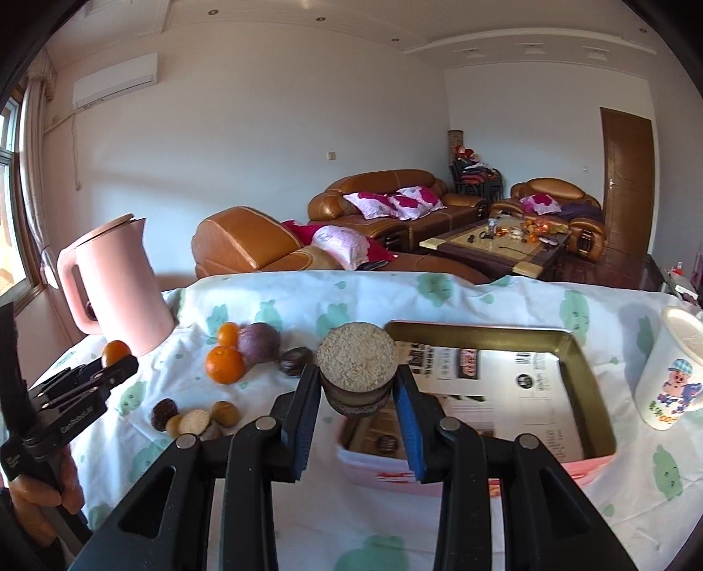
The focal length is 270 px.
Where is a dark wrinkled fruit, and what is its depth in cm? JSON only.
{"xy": [294, 359], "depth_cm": 26.6}
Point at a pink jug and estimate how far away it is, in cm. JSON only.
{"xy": [130, 310], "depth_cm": 30.9}
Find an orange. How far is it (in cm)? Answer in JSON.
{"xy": [223, 361], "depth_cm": 26.2}
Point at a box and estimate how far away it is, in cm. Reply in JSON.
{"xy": [382, 472], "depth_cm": 14.2}
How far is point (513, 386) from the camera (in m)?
0.22
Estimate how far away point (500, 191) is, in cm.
349.7
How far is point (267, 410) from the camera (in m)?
0.23
